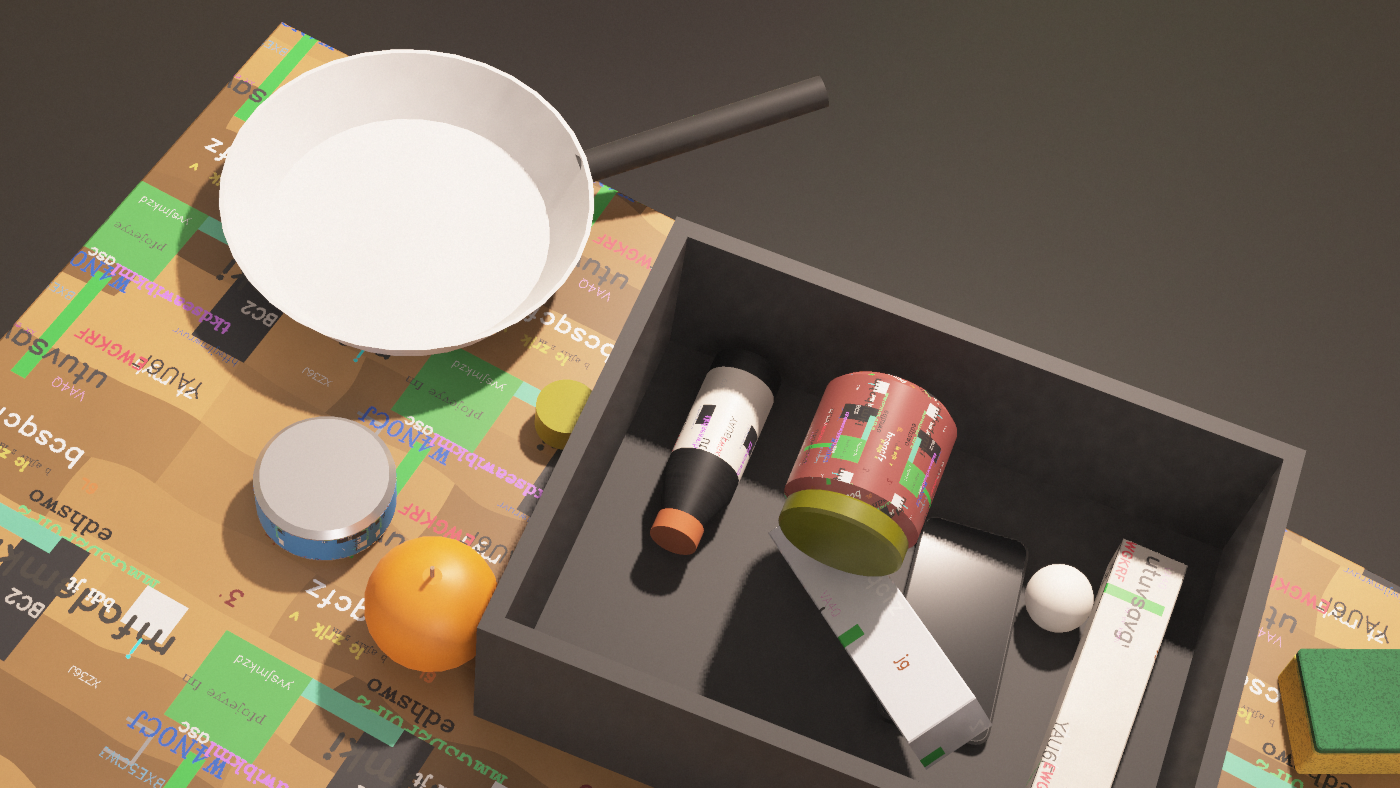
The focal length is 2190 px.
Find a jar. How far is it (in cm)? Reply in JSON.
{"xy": [867, 473], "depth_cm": 122.6}
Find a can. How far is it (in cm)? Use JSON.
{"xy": [325, 488], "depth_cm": 130.7}
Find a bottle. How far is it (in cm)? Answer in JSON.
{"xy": [714, 447], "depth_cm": 133.4}
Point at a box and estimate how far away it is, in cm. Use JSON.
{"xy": [893, 655], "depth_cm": 124.1}
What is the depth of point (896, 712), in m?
1.219
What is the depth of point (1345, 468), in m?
2.331
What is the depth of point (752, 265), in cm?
132.6
